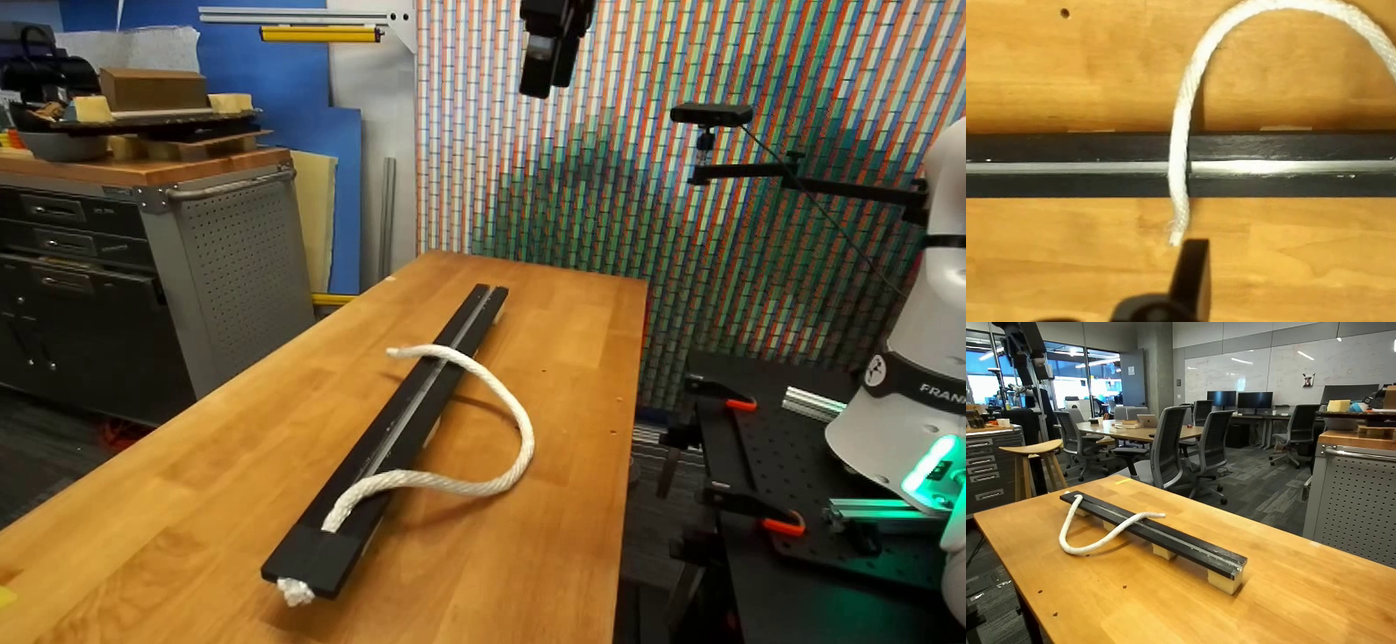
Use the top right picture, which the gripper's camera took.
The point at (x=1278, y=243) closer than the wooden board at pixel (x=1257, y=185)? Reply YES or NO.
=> NO
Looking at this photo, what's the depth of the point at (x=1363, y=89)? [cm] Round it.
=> approx. 54 cm
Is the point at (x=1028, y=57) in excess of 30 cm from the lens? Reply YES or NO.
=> YES
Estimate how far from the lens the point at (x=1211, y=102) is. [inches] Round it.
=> approx. 23 in
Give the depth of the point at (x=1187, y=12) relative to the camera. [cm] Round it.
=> approx. 55 cm
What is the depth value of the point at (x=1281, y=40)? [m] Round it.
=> approx. 0.54 m
